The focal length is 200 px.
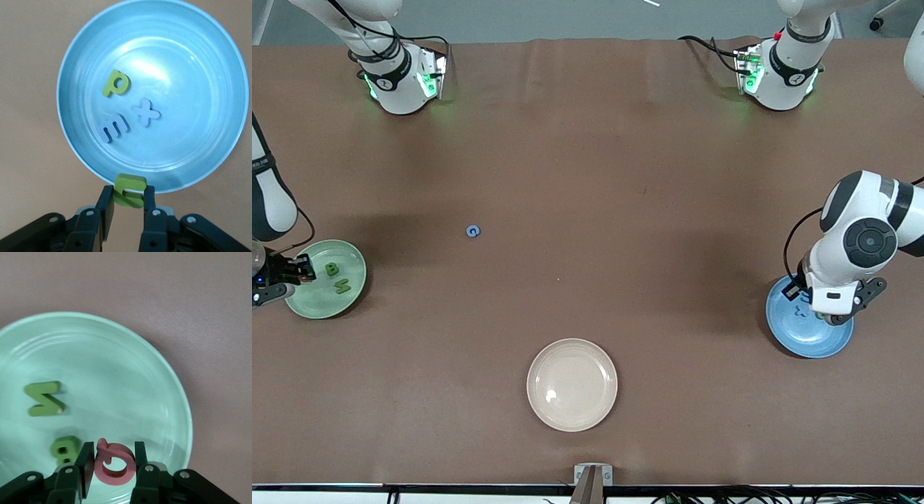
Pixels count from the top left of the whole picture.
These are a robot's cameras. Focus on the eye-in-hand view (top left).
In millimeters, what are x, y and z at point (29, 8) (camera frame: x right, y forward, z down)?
(-118, 258, -144)

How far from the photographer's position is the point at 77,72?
23.4 cm

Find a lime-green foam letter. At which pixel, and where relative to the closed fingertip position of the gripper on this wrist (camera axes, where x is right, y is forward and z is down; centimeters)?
[130, 181], offset (0.2, -1.4, -2.3)

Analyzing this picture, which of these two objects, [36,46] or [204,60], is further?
[36,46]

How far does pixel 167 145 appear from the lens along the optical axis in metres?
0.226

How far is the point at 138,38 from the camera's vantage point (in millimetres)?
217

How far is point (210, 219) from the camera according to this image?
0.763 ft

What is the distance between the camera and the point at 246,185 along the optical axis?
216 mm

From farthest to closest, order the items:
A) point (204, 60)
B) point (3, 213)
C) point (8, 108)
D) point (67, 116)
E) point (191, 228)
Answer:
point (3, 213) > point (8, 108) > point (67, 116) > point (204, 60) > point (191, 228)

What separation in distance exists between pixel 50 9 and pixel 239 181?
299 millimetres

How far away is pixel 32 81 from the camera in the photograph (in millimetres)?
271

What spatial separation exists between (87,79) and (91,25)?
0.056 metres

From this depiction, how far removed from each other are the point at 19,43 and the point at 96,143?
0.531 ft

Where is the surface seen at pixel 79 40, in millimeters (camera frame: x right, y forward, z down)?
(-49, 220, -90)

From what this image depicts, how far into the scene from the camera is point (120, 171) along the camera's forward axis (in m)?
0.237

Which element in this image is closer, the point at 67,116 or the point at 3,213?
the point at 67,116

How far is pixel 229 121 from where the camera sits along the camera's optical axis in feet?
0.640
